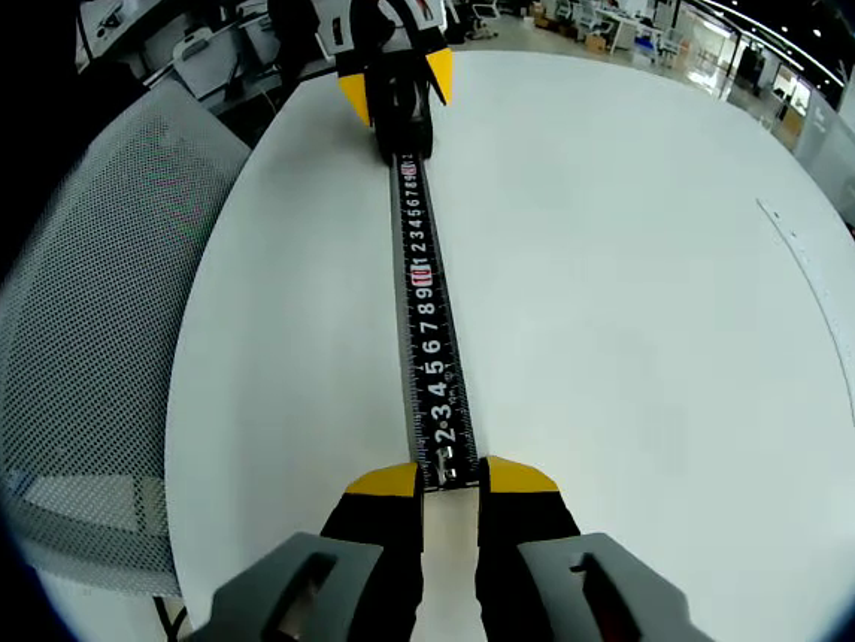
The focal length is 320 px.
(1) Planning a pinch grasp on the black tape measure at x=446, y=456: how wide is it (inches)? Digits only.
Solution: 0.9
